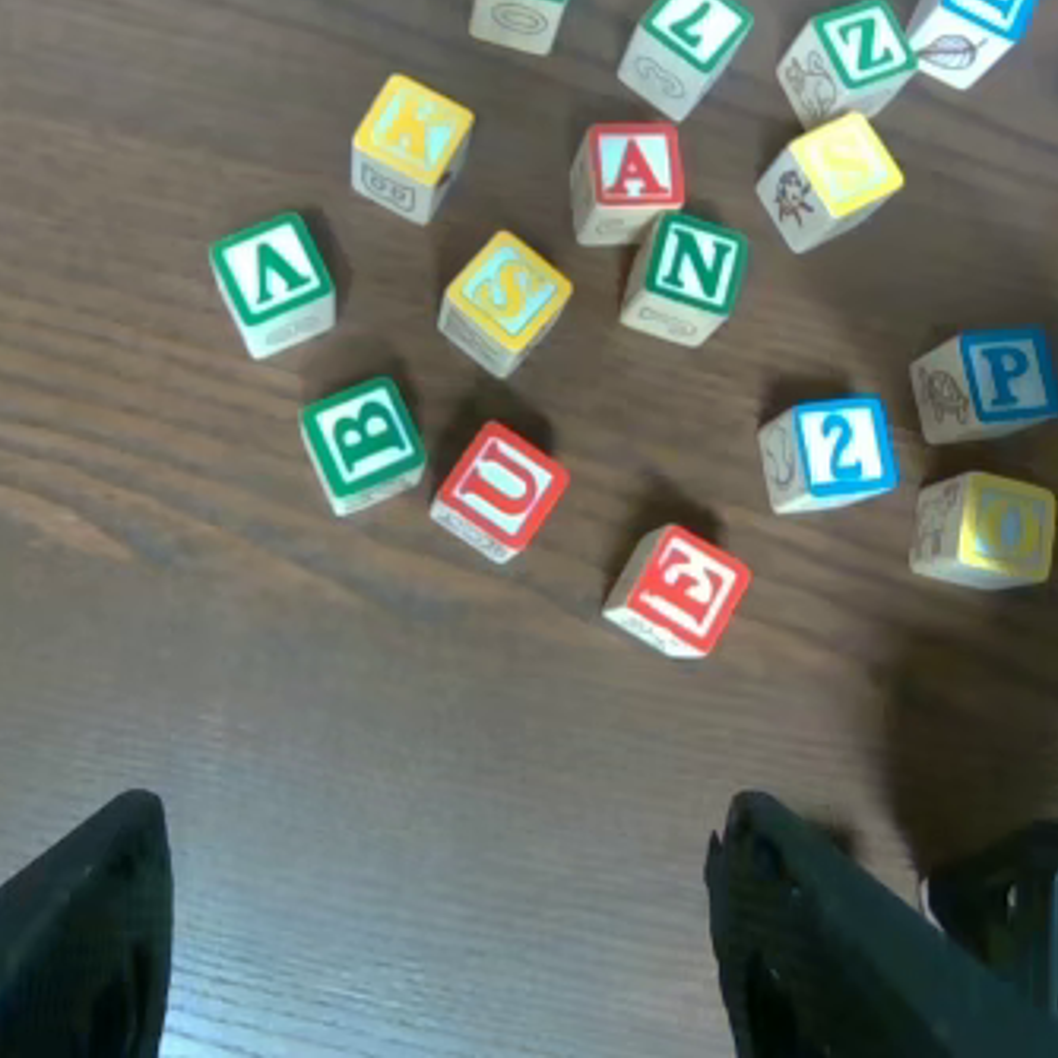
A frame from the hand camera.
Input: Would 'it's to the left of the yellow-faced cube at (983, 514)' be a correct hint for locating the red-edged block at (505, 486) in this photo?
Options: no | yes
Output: yes
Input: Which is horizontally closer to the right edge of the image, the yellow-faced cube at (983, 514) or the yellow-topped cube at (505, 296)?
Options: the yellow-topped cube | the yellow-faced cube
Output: the yellow-faced cube
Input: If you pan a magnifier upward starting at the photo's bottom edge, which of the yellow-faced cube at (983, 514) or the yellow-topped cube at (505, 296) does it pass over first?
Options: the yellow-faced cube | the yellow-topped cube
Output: the yellow-faced cube
